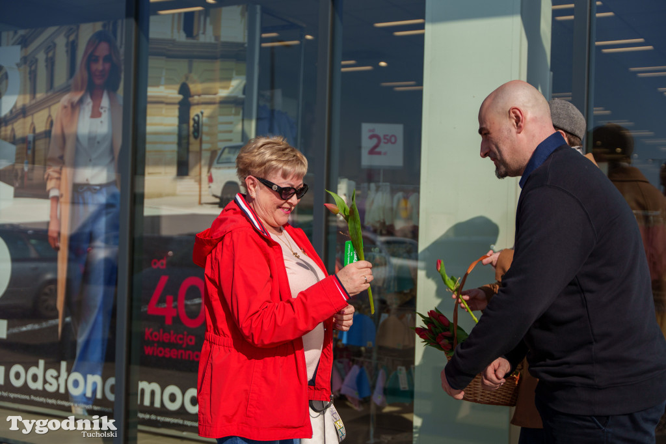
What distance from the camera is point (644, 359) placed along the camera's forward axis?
185 cm

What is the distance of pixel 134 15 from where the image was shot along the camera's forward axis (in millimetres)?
4656

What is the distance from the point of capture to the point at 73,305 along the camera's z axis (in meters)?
4.96

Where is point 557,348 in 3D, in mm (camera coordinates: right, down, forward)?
(710, 401, 1886)

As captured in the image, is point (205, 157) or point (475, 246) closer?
point (475, 246)

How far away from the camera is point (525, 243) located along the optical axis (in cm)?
184

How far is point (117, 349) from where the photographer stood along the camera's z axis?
15.2 feet

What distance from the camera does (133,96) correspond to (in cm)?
466

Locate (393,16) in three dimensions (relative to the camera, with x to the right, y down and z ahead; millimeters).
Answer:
(415, -1399, 4055)

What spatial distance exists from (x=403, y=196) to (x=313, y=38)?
4.25ft

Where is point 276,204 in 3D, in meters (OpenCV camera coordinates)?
(-0.24, -0.07, 2.51)

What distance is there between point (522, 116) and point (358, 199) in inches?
87.4

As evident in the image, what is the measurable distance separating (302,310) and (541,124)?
1068 mm

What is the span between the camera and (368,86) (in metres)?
4.11

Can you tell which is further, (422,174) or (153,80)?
(153,80)

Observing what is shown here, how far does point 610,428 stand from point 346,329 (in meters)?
1.13

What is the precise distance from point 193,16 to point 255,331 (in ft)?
11.1

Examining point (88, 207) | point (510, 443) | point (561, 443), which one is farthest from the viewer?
point (88, 207)

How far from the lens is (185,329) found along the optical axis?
15.3 ft

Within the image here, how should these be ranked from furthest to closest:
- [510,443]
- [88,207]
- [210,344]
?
[88,207], [510,443], [210,344]

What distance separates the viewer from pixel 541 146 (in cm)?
199

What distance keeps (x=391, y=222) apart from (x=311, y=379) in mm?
1769

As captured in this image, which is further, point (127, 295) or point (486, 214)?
point (127, 295)
